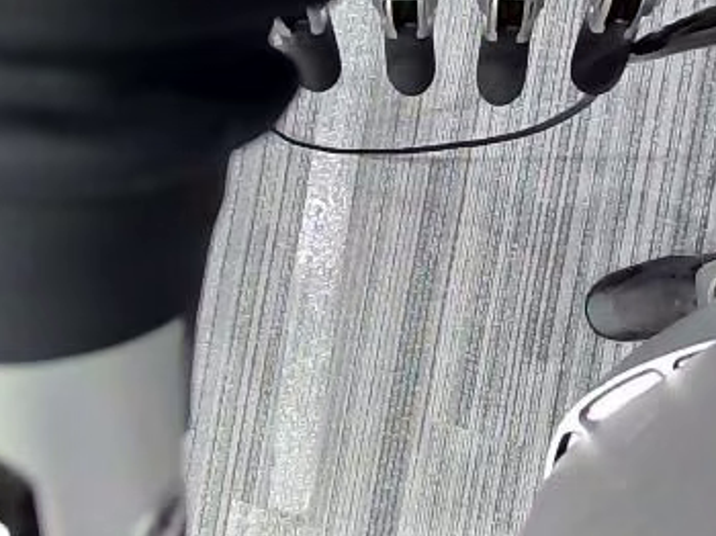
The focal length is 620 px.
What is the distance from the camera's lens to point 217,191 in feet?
0.227

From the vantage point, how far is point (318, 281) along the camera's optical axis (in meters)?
0.708

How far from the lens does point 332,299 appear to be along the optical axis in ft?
2.302

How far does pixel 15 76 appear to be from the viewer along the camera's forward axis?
0.164ft

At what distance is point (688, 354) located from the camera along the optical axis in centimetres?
17.7

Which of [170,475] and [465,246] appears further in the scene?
[465,246]

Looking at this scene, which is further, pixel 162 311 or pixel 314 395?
pixel 314 395

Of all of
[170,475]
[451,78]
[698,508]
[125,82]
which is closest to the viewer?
[125,82]

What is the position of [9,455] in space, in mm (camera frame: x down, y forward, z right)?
(18, 68, -35)

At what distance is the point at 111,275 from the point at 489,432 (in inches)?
24.42

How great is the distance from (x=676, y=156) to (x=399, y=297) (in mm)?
312

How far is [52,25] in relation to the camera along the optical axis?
0.049 meters

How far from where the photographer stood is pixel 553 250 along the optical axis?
606mm

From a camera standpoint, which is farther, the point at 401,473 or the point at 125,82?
the point at 401,473

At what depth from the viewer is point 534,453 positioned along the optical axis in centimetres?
62.1

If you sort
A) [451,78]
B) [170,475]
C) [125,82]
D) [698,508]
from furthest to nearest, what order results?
[451,78]
[698,508]
[170,475]
[125,82]

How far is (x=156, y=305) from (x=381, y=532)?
26.78 inches

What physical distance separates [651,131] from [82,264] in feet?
1.991

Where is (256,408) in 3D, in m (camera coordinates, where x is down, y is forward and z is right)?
(0.158, 0.742, -0.113)

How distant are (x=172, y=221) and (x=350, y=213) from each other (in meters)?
0.628

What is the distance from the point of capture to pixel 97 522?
0.075m

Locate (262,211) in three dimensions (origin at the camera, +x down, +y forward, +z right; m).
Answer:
(-0.067, 0.733, -0.110)
